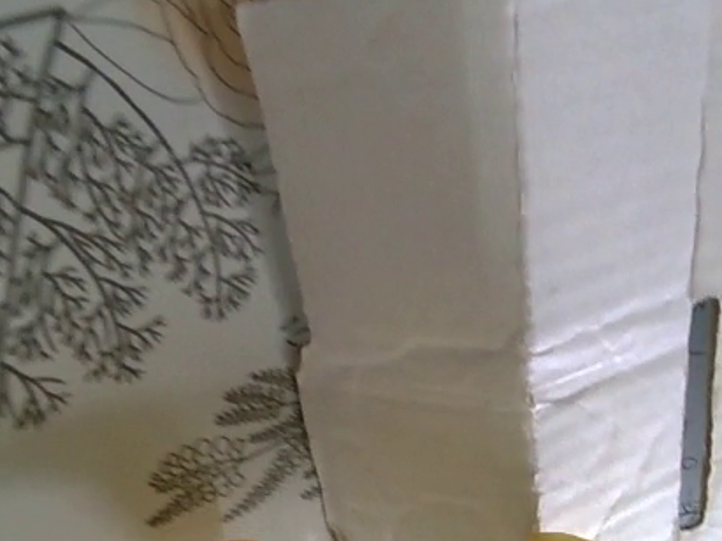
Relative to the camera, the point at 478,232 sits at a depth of 7.8 centimeters.
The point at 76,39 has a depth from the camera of 7.9 centimeters.
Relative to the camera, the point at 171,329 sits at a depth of 8.9 centimeters.
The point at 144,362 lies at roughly 8.8 centimeters from the camera.
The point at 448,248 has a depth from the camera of 8.1 centimeters.
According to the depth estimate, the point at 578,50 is 7.6 centimeters from the camera.
